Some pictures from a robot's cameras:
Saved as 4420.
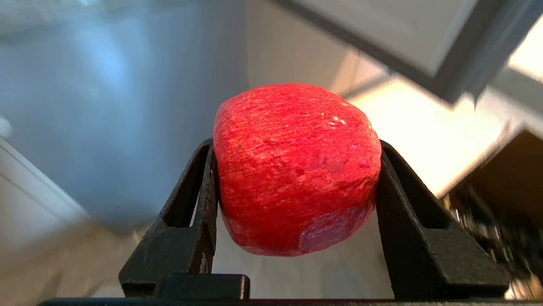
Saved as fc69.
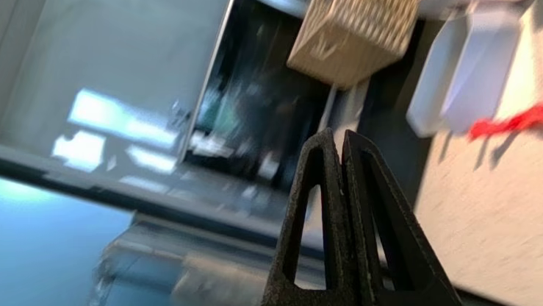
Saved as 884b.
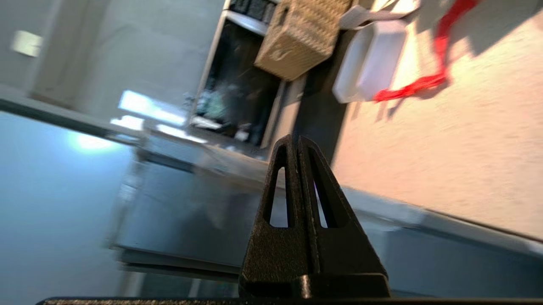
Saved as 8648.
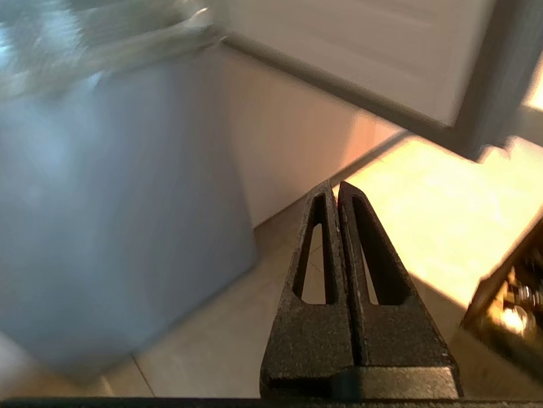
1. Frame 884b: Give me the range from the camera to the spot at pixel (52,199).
Estimated at 23.0 in.
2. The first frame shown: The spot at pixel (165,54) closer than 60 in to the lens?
yes
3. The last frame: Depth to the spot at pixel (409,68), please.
It's 14.7 in away.
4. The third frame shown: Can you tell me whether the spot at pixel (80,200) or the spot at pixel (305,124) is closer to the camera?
The spot at pixel (80,200) is closest.
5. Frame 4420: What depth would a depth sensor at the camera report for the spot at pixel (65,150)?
Depth: 26.0 in.
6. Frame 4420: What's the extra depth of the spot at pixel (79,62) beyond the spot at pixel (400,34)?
I'd say 8.0 in.
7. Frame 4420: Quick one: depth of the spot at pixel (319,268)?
About 39.7 in from the camera.
